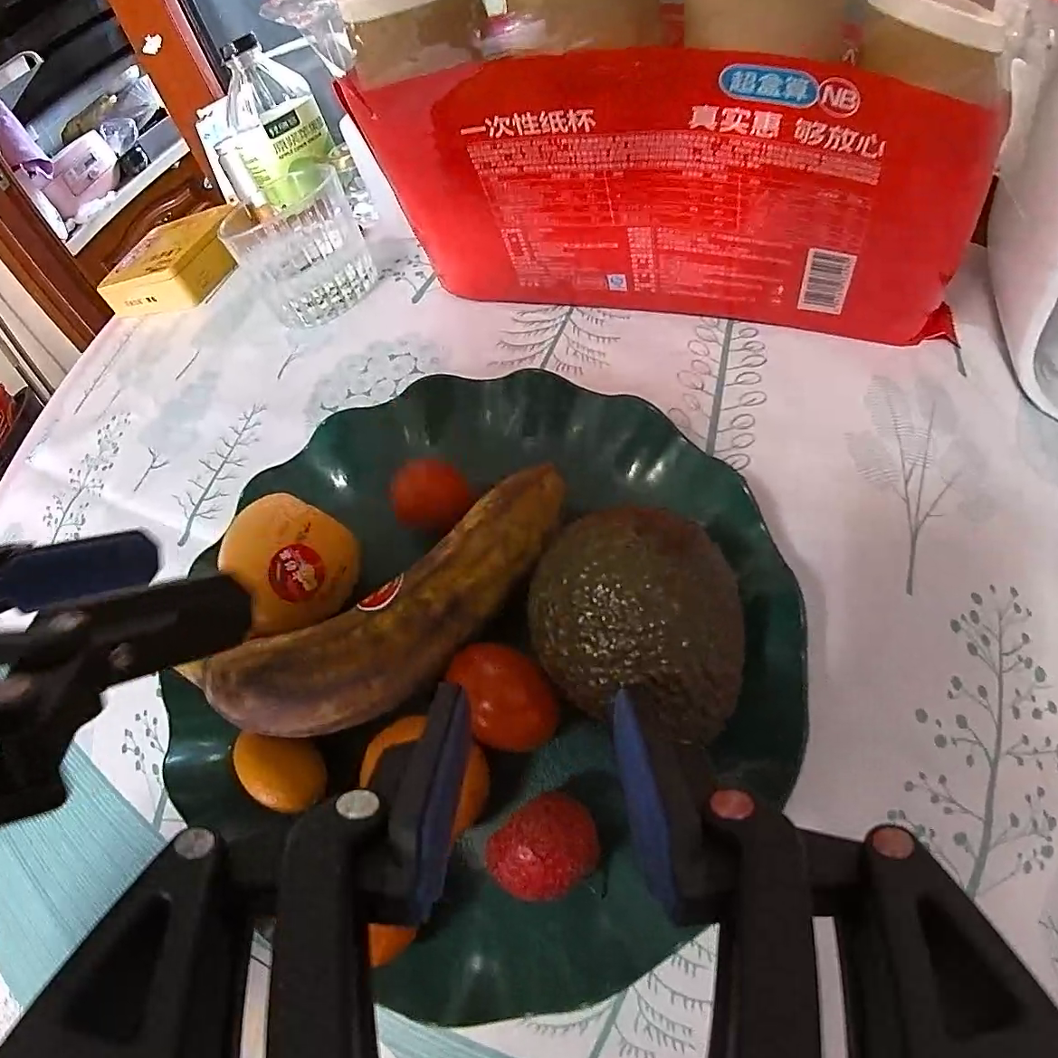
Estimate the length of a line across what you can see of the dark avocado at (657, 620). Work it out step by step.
Actual span ≈ 6.0 cm
Edges: (531, 586), (743, 644)
Span in the image = sqrt((743 - 531)^2 + (644 - 586)^2) = 220 px
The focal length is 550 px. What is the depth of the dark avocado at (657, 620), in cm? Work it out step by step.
Distance from the camera = focal length * actual span / span in the image = 550 * 6.0 / 220 = 15.0 cm
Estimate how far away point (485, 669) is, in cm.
15.8
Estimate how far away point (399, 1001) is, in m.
0.126
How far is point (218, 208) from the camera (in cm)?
38.3
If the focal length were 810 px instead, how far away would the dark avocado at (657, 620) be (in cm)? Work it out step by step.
Distance from the camera = focal length * actual span / span in the image = 810 * 6.0 / 220 = 22.1 cm
